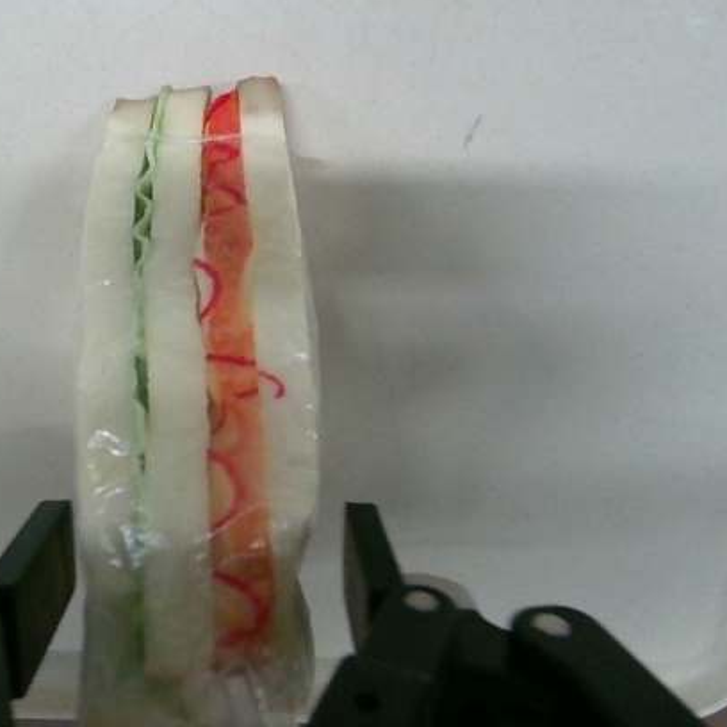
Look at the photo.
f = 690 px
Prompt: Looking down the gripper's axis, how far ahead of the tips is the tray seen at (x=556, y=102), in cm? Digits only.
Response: 5.0

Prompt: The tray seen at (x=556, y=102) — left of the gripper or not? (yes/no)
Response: no

